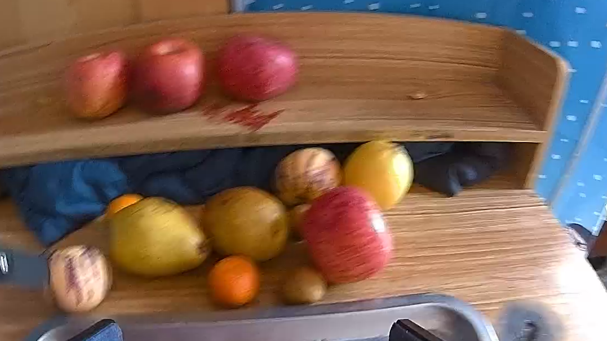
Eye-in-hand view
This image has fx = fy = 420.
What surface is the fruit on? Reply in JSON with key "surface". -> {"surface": "wood-grain table and shelf"}
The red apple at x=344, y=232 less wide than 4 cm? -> Nope
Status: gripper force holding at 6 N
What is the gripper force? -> 6 N
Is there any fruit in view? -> Yes, several pieces.
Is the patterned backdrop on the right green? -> No, the patterned backdrop on the right is blue.
